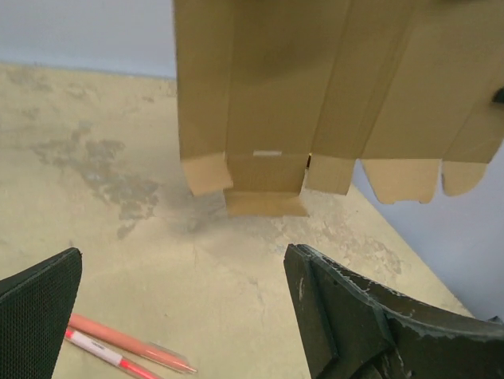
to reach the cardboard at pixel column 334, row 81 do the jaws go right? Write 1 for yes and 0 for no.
1

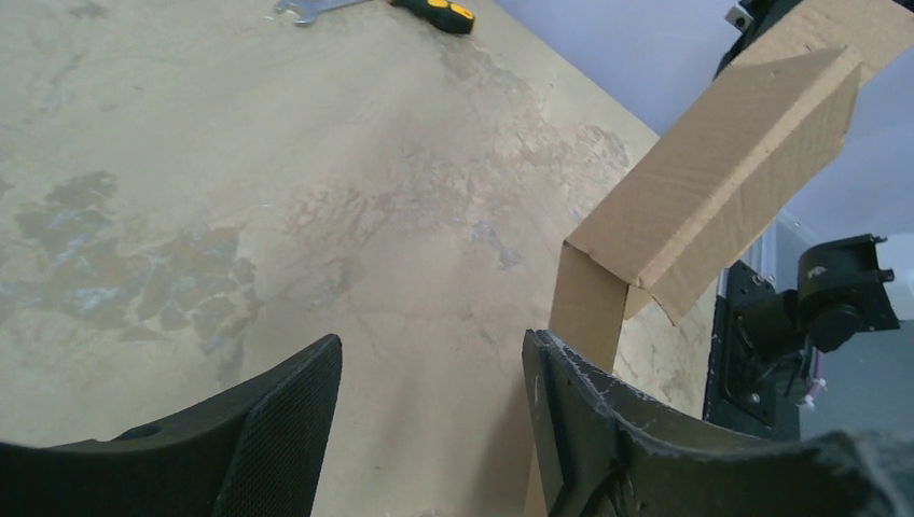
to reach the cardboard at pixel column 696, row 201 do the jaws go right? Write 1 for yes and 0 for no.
1

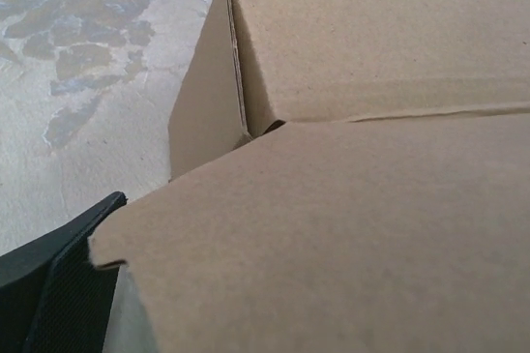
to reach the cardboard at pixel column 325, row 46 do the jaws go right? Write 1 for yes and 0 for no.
1

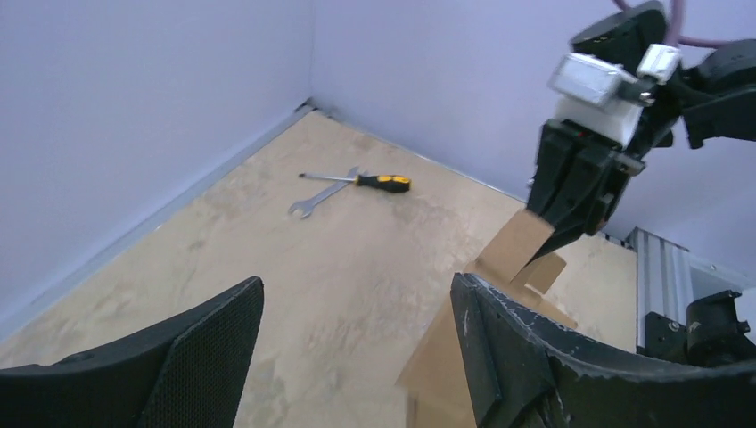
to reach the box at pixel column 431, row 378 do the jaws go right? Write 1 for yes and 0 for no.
1

